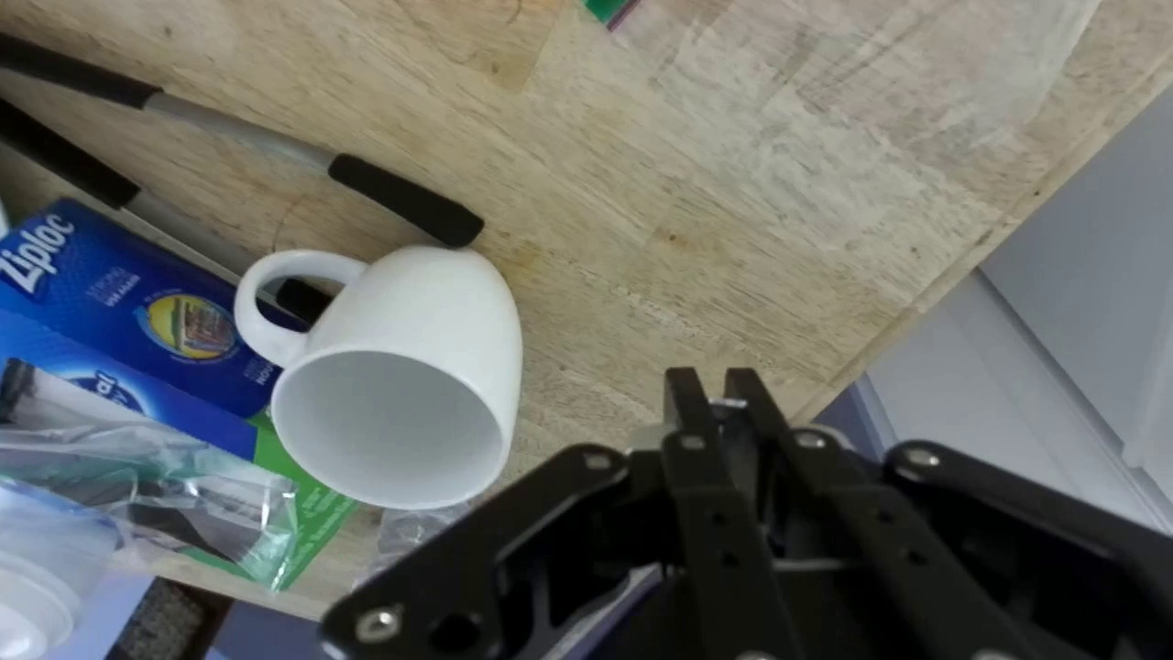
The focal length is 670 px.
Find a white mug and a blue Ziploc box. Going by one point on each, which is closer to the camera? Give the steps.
White mug: at (431, 326), depth ~ 25.8 cm
Blue Ziploc box: at (137, 294), depth ~ 32.0 cm
Depths: 25.8 < 32.0
Closer to the camera: white mug
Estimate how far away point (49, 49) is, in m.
0.27
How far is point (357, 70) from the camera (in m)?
0.29
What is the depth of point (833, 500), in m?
0.10
